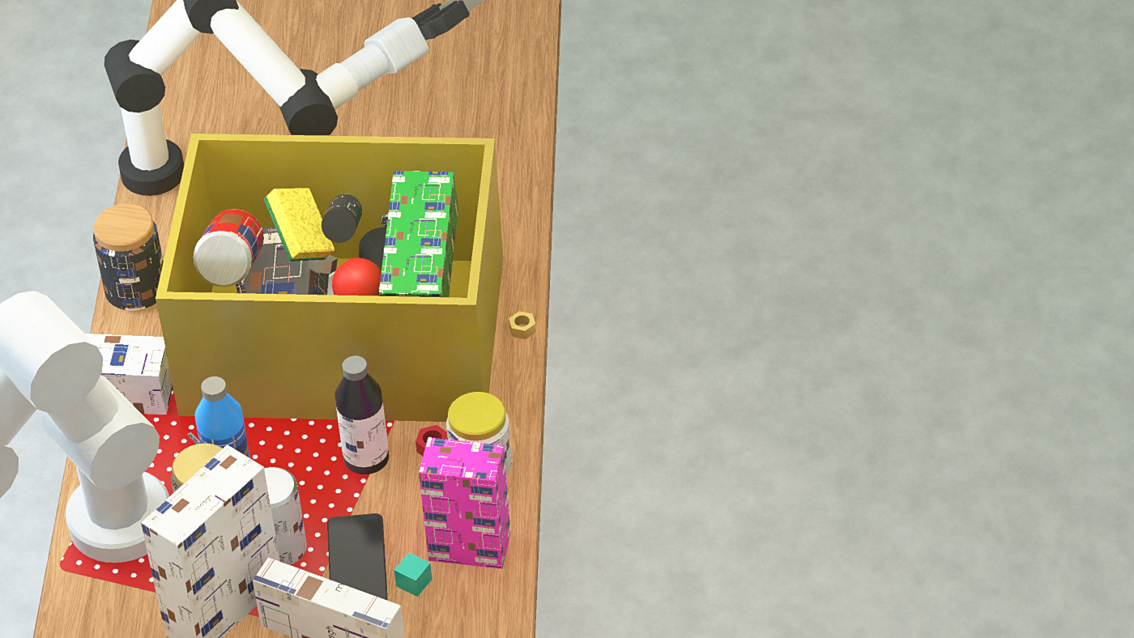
Going straight from the jar at (128, 256) to the bottle at (361, 418) covers 0.4 m.
The distance separating the nut at (323, 265) and the phone at (358, 553) is roughly 0.4 m.
In this image, the depth of the bottle at (361, 418) is roughly 3.7 m.
The camera is separated from the spot at pixel (507, 527) by 3.6 m.
